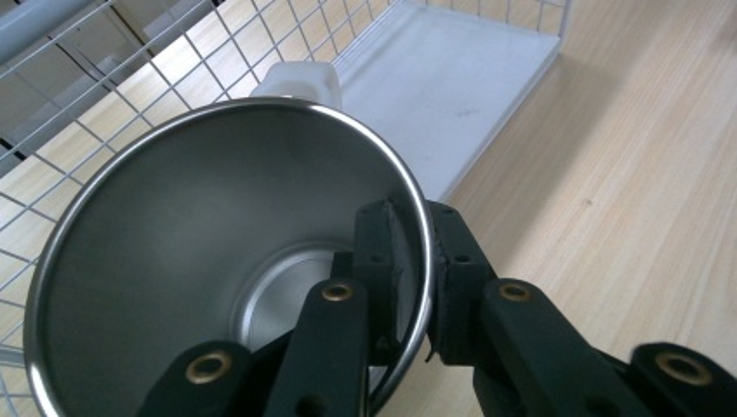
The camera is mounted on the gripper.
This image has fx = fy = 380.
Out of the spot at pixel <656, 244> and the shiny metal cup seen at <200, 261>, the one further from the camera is the spot at pixel <656, 244>.
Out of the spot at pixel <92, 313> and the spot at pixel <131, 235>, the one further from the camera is the spot at pixel <131, 235>.
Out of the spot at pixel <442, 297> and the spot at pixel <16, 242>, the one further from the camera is the spot at pixel <16, 242>.
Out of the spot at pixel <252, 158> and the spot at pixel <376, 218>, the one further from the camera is the spot at pixel <252, 158>.
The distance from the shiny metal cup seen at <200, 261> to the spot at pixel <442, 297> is 0.119 m.
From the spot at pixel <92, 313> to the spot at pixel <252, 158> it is 0.072 m.
